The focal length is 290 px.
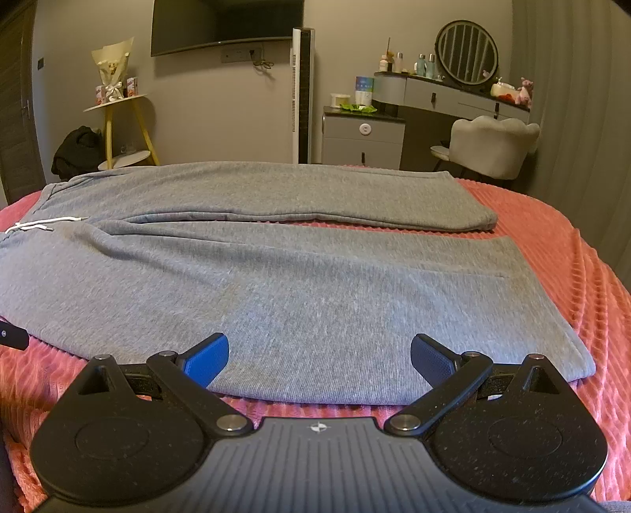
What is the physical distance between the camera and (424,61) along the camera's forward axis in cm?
126.1

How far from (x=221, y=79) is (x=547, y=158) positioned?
6.159 feet

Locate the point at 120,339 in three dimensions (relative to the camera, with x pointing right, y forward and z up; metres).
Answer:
(-0.171, 0.212, -0.061)

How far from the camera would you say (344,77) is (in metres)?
1.411

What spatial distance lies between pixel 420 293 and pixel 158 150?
206.6 cm

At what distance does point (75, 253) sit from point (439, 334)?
44.5 cm

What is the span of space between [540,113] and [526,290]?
1440 millimetres

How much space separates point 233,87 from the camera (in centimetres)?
152.6

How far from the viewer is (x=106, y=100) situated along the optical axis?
1.180 metres

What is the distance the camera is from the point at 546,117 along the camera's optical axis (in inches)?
39.59

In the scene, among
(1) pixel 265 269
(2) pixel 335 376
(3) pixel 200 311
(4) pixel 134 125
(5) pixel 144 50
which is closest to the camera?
(2) pixel 335 376

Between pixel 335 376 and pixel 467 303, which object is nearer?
pixel 335 376

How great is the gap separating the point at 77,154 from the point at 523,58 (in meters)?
2.804

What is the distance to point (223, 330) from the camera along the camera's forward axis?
9.18 inches

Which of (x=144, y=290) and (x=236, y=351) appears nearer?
(x=236, y=351)

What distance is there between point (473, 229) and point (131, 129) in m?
2.137

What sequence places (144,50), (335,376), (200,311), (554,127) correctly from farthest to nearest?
(144,50)
(554,127)
(200,311)
(335,376)

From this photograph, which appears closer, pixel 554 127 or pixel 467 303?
pixel 467 303

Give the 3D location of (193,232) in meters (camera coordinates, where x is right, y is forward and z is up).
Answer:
(-0.143, 0.318, 0.042)

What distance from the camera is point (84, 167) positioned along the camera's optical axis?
1.400 meters

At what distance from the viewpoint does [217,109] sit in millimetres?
1605

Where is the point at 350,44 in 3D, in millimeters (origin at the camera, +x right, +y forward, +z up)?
(176, 1297, 1245)

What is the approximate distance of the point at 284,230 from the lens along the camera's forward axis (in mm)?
360
